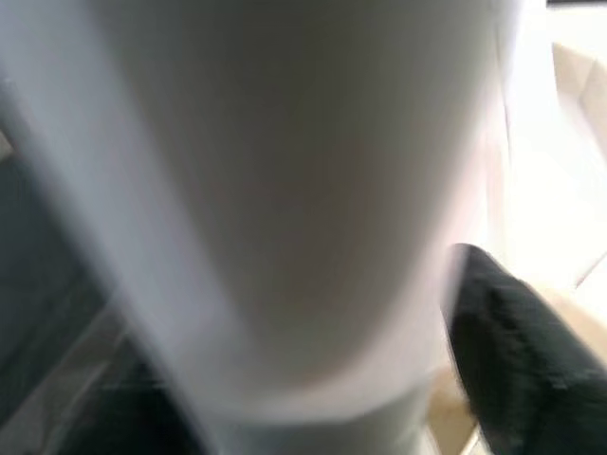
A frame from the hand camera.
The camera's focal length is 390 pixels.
| line length the spot at (146,384) to the spot at (507,383) (millimeters) | 57 |
| line length the spot at (149,399) to the spot at (530,339) (millimeters) | 64 |
| line length the spot at (506,368) to the spot at (190,157) (millimeters) | 84 |
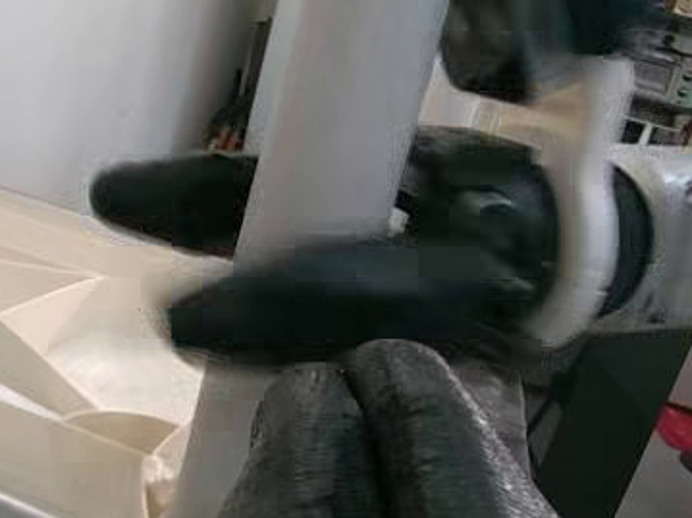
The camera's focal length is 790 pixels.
| line length the spot at (85,503) to the spot at (24,349) (millimeters) | 95 |
| line length the spot at (58,316) to the spot at (523,151) (millimeters) | 256 |
| line length the spot at (610,278) to the spot at (403,357) (millimeters) | 174 |
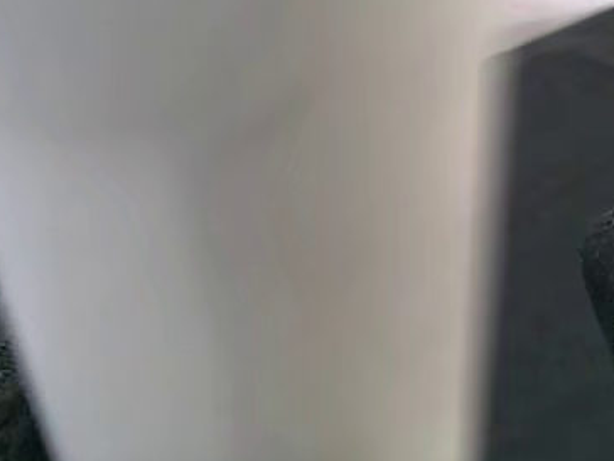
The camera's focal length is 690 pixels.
| line length the spot at (122,70) to the spot at (14,370) (millimeters) | 34 |
| line length the spot at (113,277) to the spot at (21,97) (millimeters) | 17 |
| line length the spot at (176,117) to the spot at (296,162) (millimeters) | 10 |
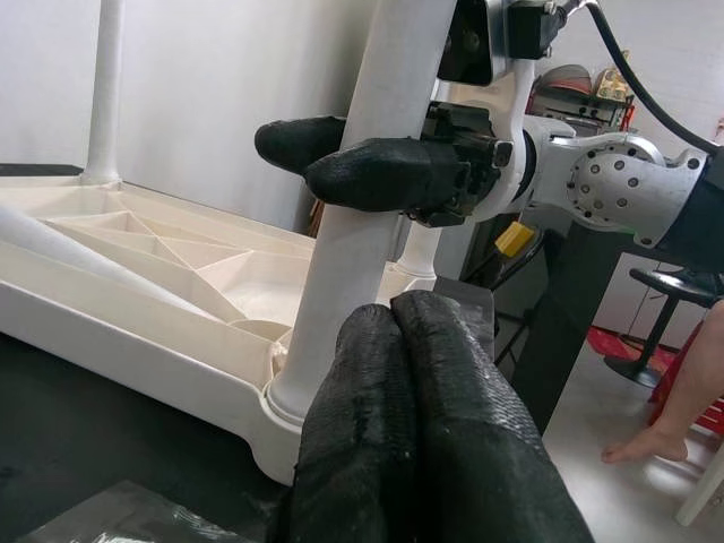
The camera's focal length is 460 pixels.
| line length the spot at (508,387) to the spot at (59,467) (millimeters) | 237 |
| line length the spot at (706,186) to the spot at (431,180) (millimeters) | 170 |
| line length the spot at (169,302) to the spot at (651,230) (millimeters) | 289 |
